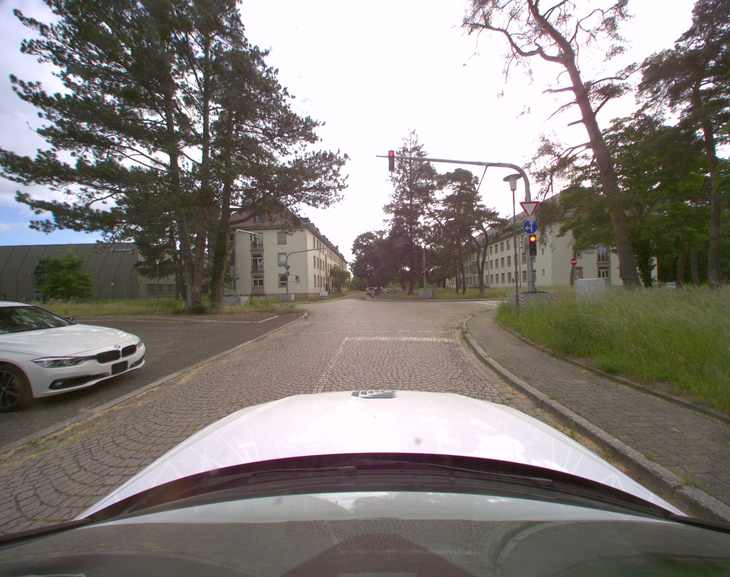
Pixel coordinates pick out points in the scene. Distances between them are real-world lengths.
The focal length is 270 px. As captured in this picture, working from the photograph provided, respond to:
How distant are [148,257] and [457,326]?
152 ft

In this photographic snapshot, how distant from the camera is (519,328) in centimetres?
775

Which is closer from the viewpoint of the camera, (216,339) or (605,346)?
(605,346)

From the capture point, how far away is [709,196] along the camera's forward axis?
46.3ft

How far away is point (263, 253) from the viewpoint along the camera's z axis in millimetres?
45048

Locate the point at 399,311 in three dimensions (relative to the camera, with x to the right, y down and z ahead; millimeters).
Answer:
(1887, 1546, 17353)

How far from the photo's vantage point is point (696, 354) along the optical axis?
3.61m

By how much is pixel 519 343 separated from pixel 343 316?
9.77 m

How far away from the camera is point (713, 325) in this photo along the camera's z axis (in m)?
3.62

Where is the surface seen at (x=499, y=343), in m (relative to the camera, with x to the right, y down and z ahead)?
(3.27, 1.41, 6.92)

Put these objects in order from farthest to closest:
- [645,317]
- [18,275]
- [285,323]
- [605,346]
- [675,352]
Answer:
[18,275], [285,323], [605,346], [645,317], [675,352]

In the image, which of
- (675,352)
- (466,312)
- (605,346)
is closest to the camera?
(675,352)

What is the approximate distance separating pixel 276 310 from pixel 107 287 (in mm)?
47425

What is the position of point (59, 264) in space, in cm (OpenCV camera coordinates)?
(-3682, -256, 3240)

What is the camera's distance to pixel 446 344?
7489 mm

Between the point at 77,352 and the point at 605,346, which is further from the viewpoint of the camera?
the point at 605,346

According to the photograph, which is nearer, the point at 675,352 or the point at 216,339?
the point at 675,352

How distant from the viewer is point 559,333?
6072 millimetres

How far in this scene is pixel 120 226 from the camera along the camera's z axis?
11348mm

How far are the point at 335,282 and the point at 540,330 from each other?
58735mm

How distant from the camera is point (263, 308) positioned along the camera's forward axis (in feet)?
64.3

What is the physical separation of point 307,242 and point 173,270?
62.3 ft

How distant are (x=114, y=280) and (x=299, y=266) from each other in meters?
31.0
